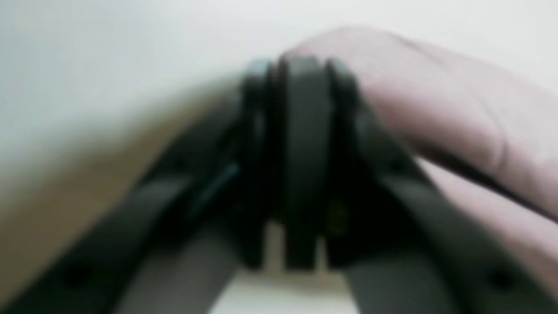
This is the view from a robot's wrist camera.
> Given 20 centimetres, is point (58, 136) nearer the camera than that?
yes
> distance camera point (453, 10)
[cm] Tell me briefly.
19.3 centimetres or so.
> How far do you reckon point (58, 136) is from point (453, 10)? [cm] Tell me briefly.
Just about 14.9 centimetres.
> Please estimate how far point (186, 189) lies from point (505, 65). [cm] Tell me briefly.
About 17.5 centimetres.
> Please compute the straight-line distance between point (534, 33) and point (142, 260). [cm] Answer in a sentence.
It's about 20.5 centimetres.
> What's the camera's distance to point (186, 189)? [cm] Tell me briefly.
8.1 centimetres, roughly.
